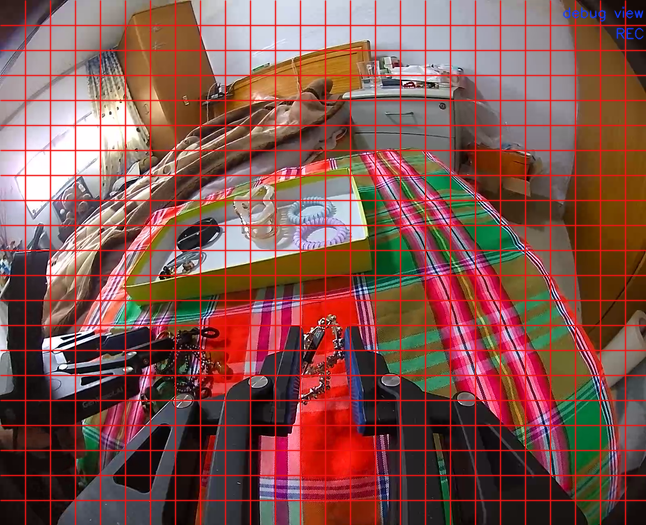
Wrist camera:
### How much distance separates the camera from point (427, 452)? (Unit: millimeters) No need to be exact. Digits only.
45

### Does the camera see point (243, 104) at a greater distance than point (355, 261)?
yes

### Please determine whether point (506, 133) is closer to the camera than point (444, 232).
no

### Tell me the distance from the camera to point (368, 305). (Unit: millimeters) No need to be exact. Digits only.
180

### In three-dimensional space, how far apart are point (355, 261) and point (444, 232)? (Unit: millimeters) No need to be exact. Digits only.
97

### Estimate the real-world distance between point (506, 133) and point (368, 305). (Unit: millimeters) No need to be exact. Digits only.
1126

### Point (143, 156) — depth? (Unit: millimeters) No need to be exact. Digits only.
1890

